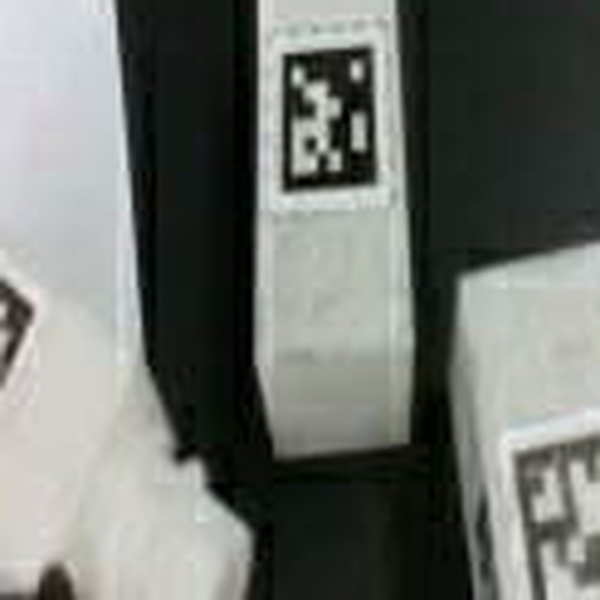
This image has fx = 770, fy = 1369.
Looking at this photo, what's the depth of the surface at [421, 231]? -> Looks like 184 millimeters.
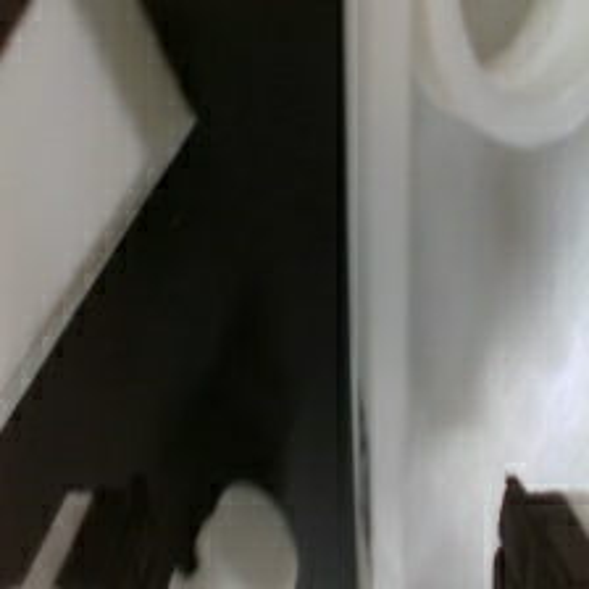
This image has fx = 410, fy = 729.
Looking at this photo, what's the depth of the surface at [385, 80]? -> Looks like 92 millimeters.
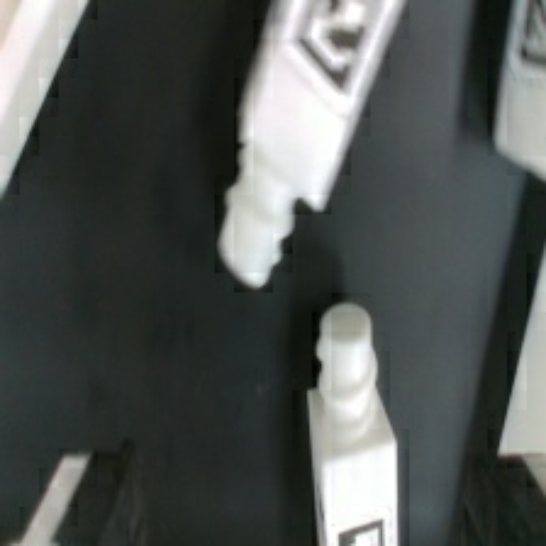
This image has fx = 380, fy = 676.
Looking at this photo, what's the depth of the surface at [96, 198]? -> Looks like 149 millimeters.
